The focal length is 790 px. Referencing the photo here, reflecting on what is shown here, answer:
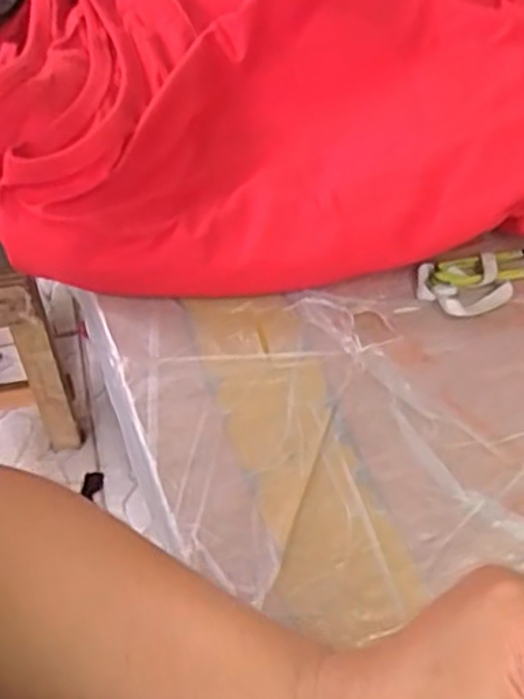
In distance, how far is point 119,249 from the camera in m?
0.496

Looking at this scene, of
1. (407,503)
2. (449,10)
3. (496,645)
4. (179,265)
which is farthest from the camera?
(449,10)

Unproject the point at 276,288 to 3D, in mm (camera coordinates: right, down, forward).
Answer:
(9, -41, 522)

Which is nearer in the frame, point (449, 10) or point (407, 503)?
point (407, 503)

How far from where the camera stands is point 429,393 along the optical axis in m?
0.489

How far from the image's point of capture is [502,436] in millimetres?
475

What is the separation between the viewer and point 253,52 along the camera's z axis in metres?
0.576

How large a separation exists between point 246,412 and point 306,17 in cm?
30.7

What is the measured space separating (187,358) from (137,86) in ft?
0.616

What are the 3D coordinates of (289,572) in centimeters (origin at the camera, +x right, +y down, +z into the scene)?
(1.4, 11.4, 41.8)

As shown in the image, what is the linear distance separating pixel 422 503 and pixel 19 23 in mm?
477

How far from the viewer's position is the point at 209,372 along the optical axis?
490 millimetres

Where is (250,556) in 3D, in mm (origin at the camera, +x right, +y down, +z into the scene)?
(-6, 107, 423)

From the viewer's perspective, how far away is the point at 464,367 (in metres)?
0.502

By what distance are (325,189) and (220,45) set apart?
0.148 m

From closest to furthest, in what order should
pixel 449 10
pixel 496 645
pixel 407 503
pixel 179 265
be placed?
pixel 496 645 → pixel 407 503 → pixel 179 265 → pixel 449 10

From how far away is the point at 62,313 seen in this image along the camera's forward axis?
50.43 inches

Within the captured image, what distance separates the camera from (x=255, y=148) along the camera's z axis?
562mm

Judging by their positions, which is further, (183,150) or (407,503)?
(183,150)

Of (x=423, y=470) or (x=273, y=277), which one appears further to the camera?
(x=273, y=277)

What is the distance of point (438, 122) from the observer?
0.523 metres

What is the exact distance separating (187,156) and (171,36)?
112 millimetres

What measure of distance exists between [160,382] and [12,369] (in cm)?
83.5
